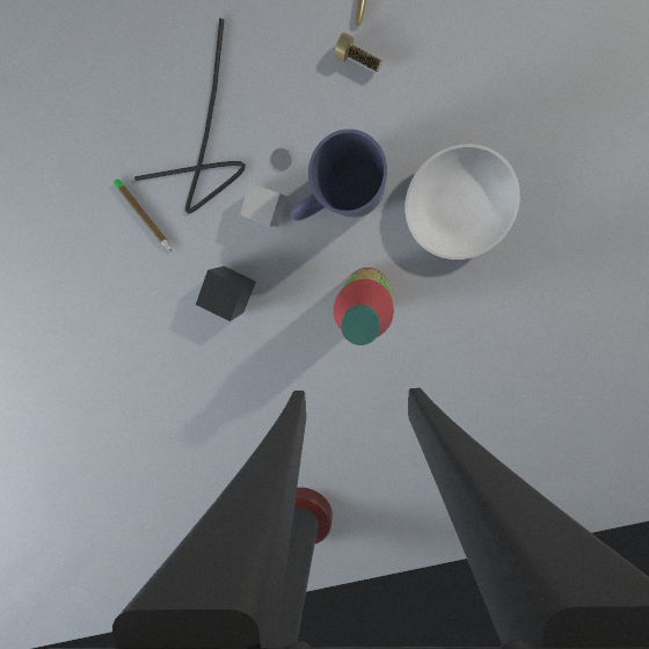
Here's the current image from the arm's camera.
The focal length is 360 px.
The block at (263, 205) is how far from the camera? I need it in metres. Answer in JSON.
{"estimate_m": 0.402}
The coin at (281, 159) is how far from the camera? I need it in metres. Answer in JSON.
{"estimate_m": 0.421}
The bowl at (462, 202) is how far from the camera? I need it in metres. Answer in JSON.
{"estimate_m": 0.403}
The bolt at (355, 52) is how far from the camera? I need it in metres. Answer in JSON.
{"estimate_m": 0.370}
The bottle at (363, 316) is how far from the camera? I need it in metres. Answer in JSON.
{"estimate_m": 0.274}
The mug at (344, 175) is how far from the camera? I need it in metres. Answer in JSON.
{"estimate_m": 0.413}
